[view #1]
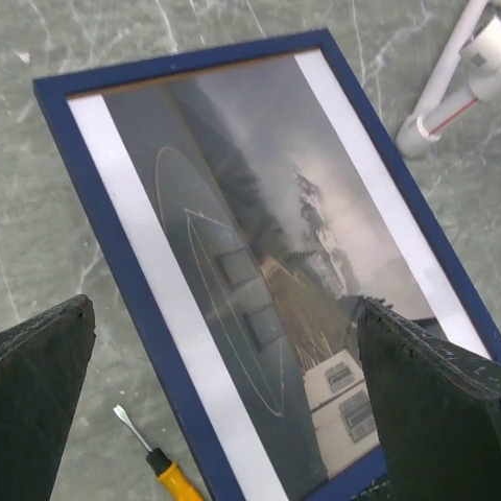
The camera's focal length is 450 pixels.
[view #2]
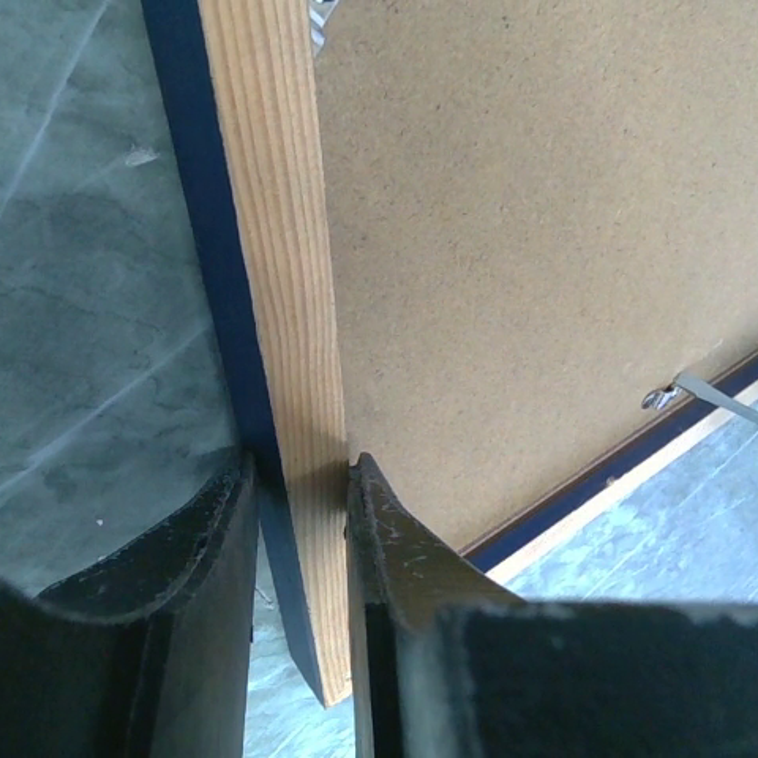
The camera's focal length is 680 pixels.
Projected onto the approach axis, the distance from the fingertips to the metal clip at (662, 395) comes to 6.9 centimeters.
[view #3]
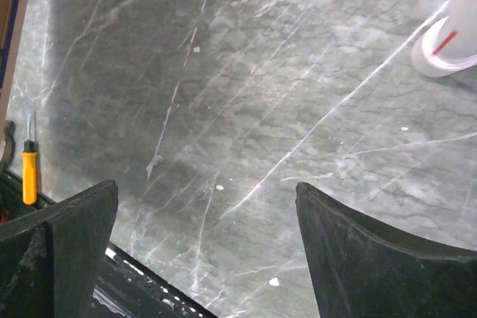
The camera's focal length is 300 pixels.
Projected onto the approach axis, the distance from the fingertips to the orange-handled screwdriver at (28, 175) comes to 15.8 centimeters.
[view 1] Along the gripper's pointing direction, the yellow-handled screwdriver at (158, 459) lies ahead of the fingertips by 1.1 centimeters.
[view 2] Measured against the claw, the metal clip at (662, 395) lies right.
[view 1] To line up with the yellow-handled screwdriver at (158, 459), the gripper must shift left.
